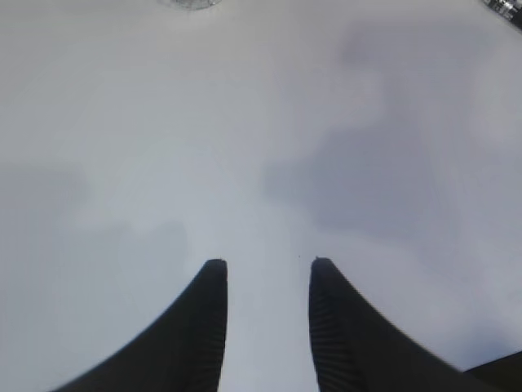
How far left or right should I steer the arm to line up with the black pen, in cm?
16.1 right
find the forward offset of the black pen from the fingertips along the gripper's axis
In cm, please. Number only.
19.1
